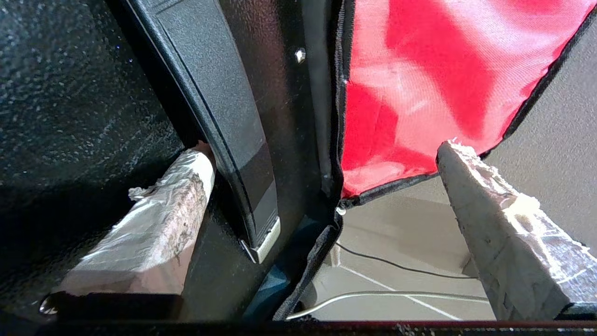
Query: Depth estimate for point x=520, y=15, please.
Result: Roughly 18.0 cm
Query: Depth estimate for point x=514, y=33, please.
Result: Roughly 18.7 cm
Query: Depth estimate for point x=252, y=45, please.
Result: Roughly 12.7 cm
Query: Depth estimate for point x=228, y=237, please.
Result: Roughly 16.4 cm
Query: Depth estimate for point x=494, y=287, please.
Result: Roughly 8.3 cm
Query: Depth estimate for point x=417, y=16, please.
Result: Roughly 17.6 cm
